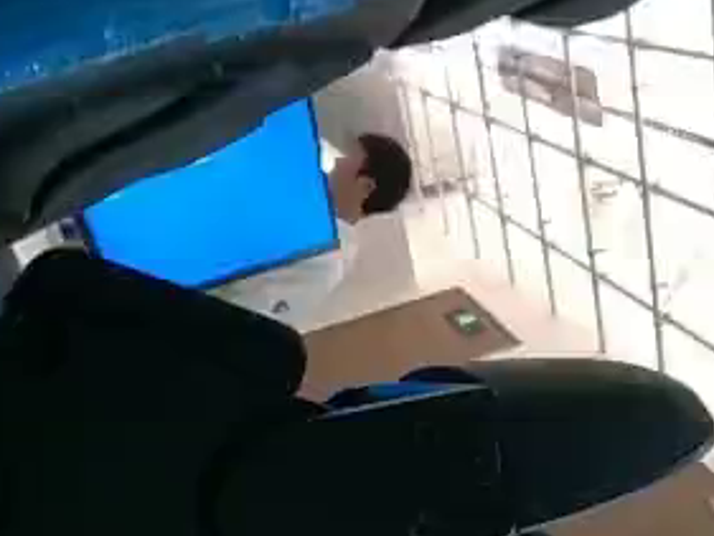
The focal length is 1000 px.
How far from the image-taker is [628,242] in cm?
415.8

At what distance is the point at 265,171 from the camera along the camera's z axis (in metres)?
1.29

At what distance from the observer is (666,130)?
3.77 metres

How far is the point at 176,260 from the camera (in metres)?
1.32

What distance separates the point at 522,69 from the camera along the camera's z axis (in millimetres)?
4615

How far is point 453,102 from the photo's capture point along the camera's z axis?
494.1 cm
